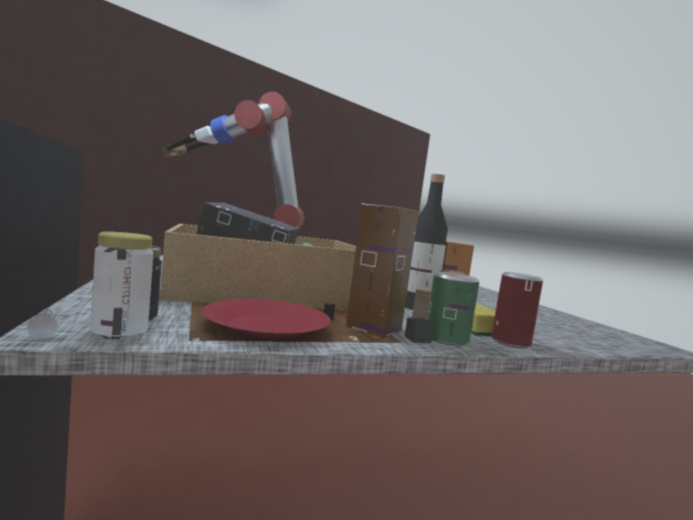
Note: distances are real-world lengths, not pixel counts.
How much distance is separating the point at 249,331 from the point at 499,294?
432mm

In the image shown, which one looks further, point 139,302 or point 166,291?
point 166,291

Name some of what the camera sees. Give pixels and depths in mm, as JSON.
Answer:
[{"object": "box", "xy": [381, 269], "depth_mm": 629}, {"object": "bolt", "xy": [43, 325], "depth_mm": 445}, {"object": "plate", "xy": [266, 318], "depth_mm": 643}, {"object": "bottle", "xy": [428, 241], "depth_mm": 854}]

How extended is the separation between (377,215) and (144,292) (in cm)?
35.1

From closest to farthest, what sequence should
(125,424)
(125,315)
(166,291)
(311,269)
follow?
(125,315) < (166,291) < (311,269) < (125,424)

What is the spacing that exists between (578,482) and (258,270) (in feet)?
6.53

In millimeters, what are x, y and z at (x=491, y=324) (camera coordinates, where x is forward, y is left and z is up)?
(725, -263, -118)

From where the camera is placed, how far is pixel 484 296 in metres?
1.22

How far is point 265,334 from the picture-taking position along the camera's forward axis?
533 millimetres

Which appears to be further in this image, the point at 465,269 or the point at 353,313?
the point at 465,269

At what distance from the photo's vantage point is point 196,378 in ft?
8.03

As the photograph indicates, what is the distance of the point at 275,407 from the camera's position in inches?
87.16

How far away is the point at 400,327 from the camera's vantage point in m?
0.68

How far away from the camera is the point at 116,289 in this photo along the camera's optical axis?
46.4cm

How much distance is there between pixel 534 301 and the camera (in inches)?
26.07

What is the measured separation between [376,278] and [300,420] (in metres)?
1.71

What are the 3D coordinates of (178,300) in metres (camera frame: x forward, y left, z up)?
(0.692, 0.296, -0.071)

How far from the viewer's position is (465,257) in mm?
891
